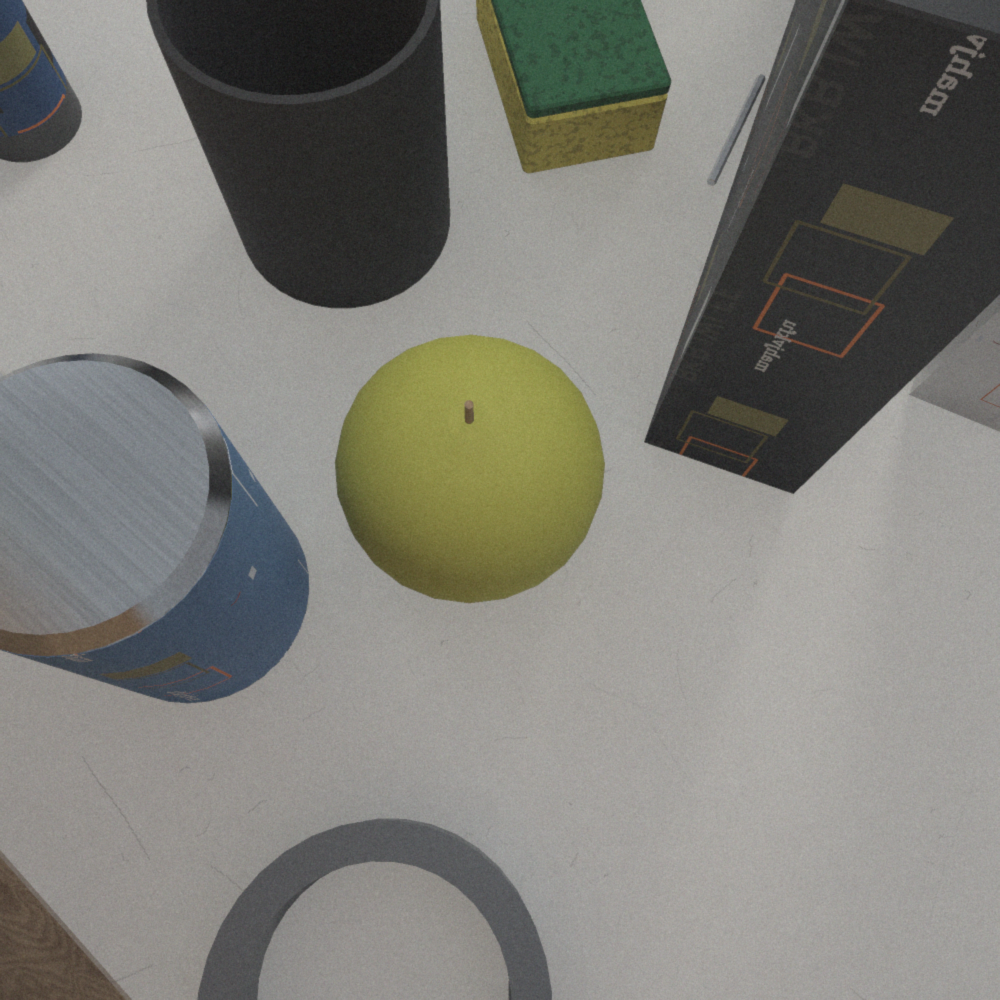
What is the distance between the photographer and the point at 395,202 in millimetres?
297

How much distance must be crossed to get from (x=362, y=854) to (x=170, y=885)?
6.7 cm

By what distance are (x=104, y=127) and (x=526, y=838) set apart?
0.324m

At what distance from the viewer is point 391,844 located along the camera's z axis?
0.858ft

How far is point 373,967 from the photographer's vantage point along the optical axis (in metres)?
0.273

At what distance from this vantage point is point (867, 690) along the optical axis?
30.3 centimetres

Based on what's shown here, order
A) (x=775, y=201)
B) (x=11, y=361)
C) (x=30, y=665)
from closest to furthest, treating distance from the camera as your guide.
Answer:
1. (x=775, y=201)
2. (x=30, y=665)
3. (x=11, y=361)

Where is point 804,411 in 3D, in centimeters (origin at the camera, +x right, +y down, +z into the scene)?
(9.2, -2.7, 26.9)

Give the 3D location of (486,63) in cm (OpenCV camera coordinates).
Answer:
(-0.6, -18.7, 38.4)

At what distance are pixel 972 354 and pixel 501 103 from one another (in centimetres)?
21.2

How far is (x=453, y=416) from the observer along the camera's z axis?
24.7 cm

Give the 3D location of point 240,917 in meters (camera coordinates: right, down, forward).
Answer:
(-0.074, 0.119, 0.255)

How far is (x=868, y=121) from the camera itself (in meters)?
0.167

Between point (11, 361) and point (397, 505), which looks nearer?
point (397, 505)

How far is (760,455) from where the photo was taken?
1.002ft

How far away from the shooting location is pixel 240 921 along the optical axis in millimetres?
254

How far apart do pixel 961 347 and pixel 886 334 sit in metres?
0.100

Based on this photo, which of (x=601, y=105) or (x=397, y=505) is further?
(x=601, y=105)

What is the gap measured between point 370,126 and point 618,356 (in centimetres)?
12.8

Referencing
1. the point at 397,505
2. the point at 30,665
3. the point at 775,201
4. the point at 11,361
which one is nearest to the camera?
the point at 775,201

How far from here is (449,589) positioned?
0.263 m

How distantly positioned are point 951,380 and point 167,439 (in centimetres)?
26.5
